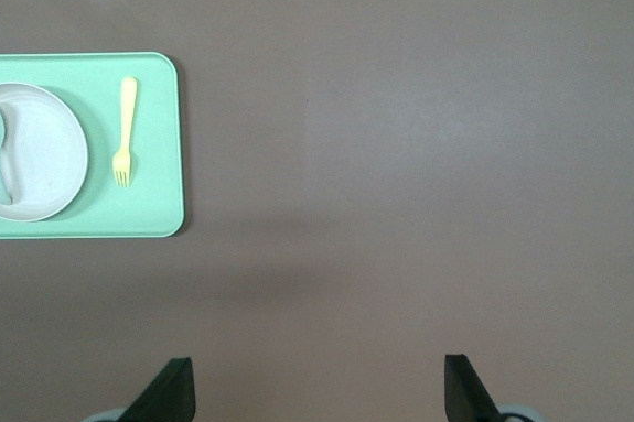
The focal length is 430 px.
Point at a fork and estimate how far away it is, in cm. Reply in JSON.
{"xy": [128, 92], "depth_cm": 60.7}
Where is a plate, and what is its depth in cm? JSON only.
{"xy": [44, 149], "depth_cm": 61.4}
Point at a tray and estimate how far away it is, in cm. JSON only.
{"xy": [144, 209], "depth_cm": 62.7}
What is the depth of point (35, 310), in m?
0.65
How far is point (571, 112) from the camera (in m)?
0.60
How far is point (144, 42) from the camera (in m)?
0.60
